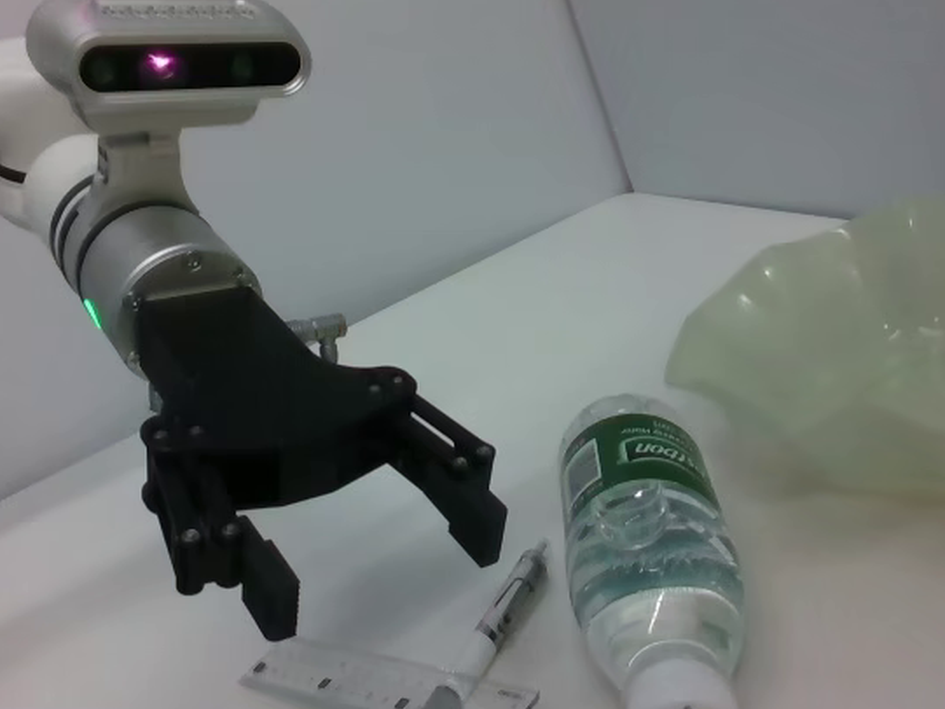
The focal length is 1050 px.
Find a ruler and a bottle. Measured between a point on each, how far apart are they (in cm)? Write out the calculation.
Ruler: pixel (386, 694), depth ≈ 41.1 cm
Bottle: pixel (652, 552), depth ≈ 35.6 cm
Difference across the image ≈ 11.3 cm
Depth difference = 41.1 - 35.6 = 5.5 cm
Total distance = sqrt(difference across the image^2 + depth difference^2) = sqrt(11.3^2 + 5.5^2) = 12.6 cm
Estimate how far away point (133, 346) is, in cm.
37.9
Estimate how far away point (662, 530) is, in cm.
36.2
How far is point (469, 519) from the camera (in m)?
0.354
